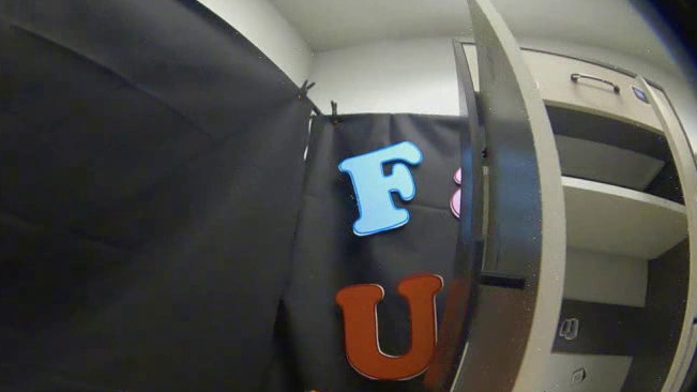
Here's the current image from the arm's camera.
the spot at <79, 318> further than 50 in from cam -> no
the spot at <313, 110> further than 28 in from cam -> yes
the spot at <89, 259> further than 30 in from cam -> no
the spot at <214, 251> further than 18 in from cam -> yes
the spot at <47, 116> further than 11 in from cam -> yes
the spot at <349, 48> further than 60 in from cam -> yes
